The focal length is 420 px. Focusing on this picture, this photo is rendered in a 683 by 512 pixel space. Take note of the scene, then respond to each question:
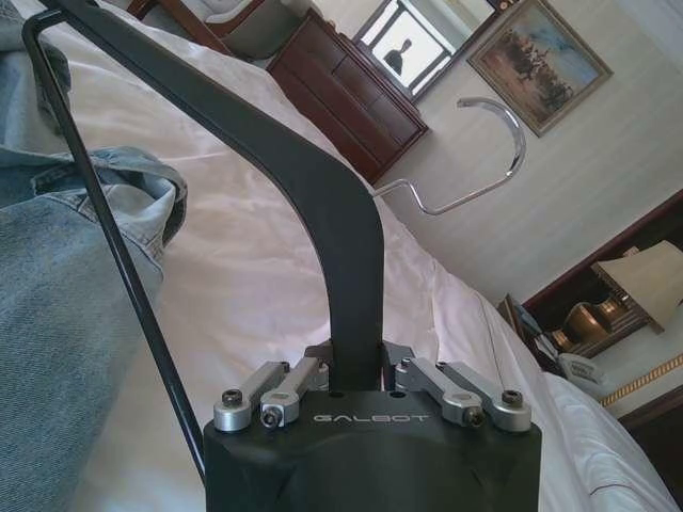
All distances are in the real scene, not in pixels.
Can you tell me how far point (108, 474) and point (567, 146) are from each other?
361.6 centimetres

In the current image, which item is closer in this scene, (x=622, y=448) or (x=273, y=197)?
(x=273, y=197)

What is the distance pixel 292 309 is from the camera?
2.086 feet

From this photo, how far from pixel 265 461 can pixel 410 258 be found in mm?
1286

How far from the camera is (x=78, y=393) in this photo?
266 millimetres

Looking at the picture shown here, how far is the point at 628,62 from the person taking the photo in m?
2.937

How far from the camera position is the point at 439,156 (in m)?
3.444

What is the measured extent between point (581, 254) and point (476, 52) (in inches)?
71.06

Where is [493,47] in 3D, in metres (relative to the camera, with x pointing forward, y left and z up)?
(3.105, -1.180, 1.581)

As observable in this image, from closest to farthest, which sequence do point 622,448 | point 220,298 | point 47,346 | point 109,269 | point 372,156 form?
point 47,346, point 109,269, point 220,298, point 622,448, point 372,156

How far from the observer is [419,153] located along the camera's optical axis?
3.472 metres

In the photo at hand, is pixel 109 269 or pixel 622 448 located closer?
pixel 109 269

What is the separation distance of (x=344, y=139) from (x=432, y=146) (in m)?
0.826

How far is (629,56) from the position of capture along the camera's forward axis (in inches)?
115.25

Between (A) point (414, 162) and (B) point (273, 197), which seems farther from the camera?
(A) point (414, 162)

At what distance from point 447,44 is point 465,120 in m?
0.581

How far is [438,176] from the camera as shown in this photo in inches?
137.40

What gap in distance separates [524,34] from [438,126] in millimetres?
867

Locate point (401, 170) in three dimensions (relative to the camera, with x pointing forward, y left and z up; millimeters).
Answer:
(3549, -558, 749)

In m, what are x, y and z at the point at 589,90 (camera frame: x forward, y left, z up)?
(3.030, -1.858, 1.233)

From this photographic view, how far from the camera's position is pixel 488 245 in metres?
3.547

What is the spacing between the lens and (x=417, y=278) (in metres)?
1.261

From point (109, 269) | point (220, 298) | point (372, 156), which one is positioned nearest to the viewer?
point (109, 269)
